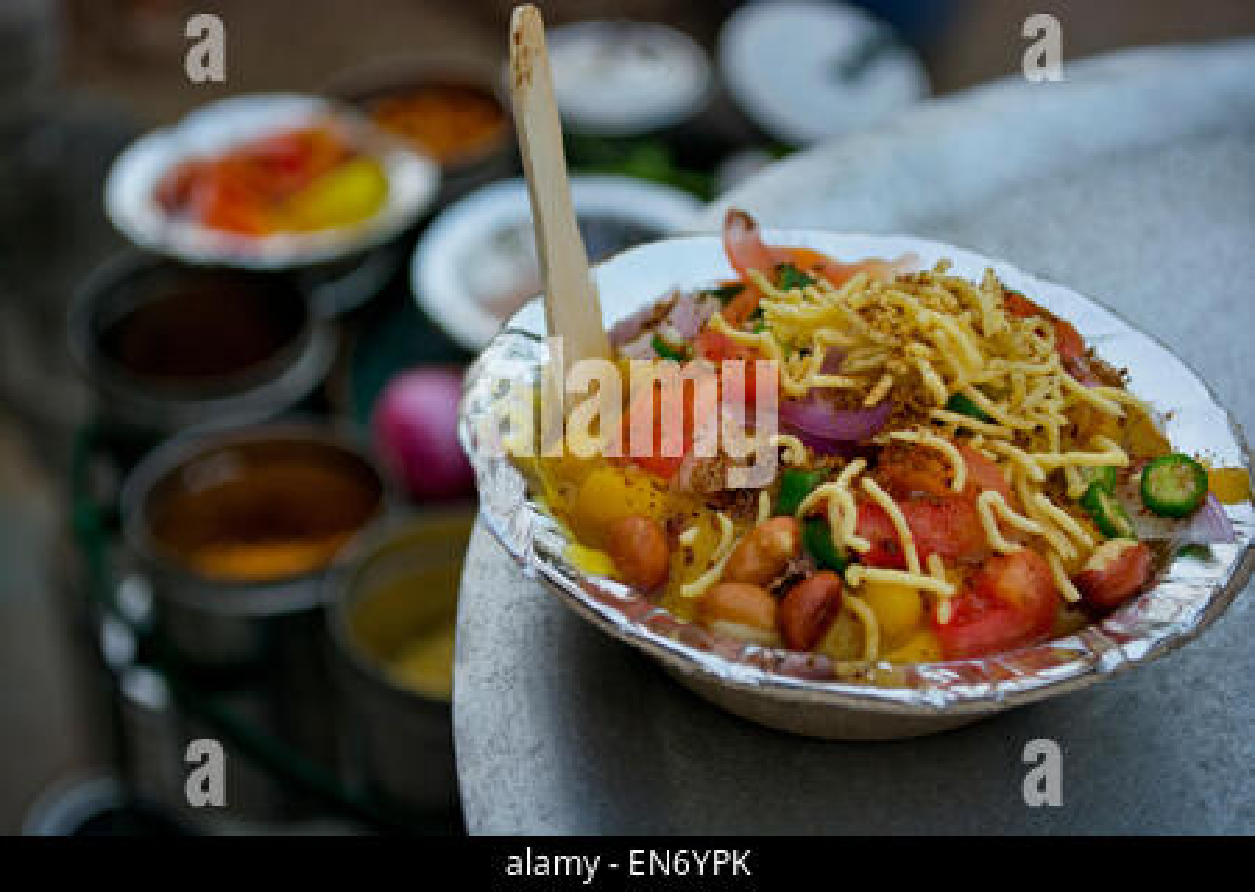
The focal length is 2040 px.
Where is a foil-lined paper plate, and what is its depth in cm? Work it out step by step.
Position in the image: (244, 129)
Edges: (107, 188), (439, 182)
Span in pixels = sqrt((439 - 107)^2 + (188 - 182)^2) = 332 px
Real span ≈ 13.8 cm
Depth = focal length * real span / span in pixels = 2040 * 13.8 / 332 = 84.8 cm
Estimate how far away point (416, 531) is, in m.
0.661
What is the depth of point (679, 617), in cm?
44.8
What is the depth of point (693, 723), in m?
0.469
